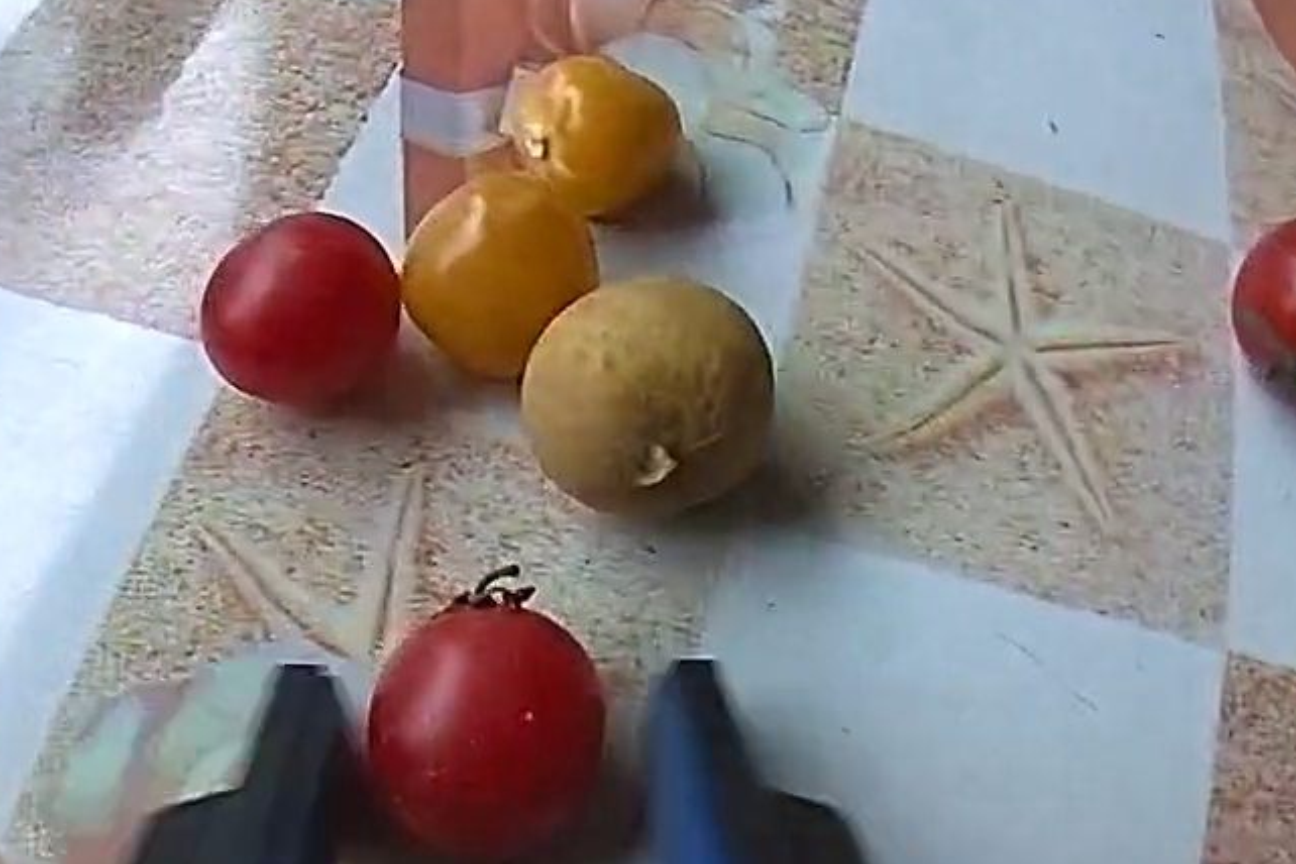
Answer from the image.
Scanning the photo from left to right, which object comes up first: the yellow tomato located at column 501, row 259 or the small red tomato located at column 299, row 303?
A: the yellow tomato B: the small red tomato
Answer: B
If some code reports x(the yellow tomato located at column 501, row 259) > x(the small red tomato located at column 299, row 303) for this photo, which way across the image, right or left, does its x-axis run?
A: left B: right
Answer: B
